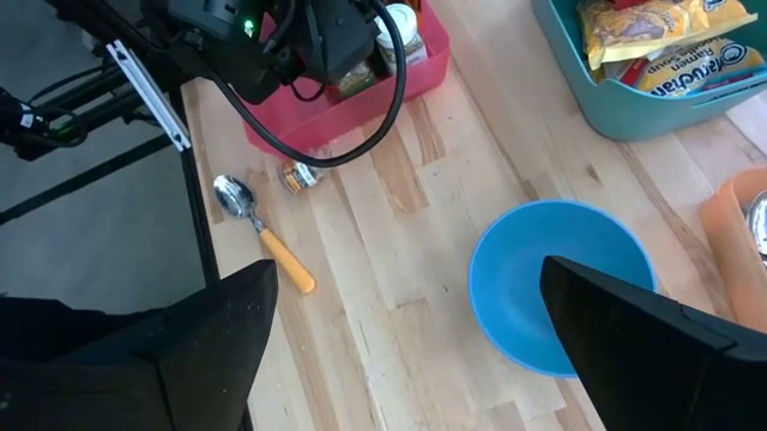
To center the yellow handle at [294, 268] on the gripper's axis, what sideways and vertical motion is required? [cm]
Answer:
Left: 11.3cm / down: 16.6cm.
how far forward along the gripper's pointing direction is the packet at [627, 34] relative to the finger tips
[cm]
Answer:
Roughly 30.8cm.
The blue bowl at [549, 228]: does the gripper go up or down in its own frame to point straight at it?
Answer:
Down.
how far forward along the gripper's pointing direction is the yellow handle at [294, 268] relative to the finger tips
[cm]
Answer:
Roughly 31.0cm.
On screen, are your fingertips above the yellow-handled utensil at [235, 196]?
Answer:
No.
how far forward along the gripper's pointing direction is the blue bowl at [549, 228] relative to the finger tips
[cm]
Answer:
Roughly 25.1cm.
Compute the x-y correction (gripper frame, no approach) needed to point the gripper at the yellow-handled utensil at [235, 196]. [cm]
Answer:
Left: 19.3cm / down: 9.7cm.
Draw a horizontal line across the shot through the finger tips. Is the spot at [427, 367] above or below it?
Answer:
Below.
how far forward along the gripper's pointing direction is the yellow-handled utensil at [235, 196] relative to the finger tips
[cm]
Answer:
Roughly 36.7cm.
